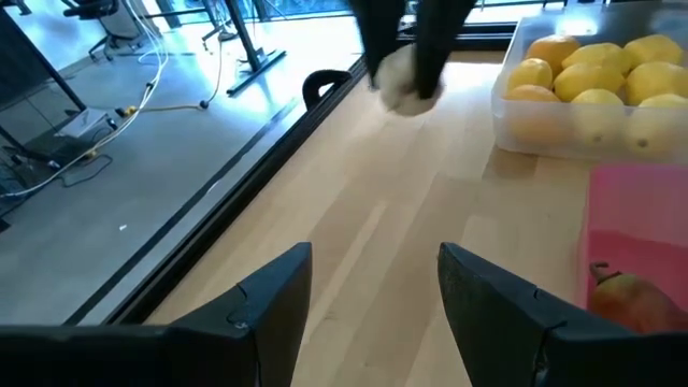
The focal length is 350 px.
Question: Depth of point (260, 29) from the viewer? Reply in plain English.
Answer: I'd say 3.808 m.

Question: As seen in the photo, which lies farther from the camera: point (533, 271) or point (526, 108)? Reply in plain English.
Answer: Point (526, 108) is the farther one.

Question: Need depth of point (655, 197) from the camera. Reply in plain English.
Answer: Around 0.257 m.

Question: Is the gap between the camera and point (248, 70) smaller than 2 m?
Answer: no

